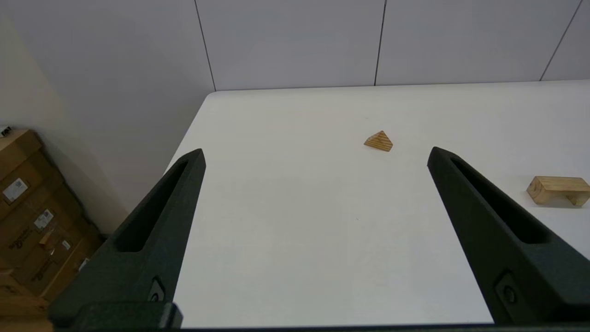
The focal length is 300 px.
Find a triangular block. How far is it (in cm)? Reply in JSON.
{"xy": [380, 142], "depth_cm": 54.3}
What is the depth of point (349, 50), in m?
0.671
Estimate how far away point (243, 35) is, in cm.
64.6
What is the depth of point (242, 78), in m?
0.710
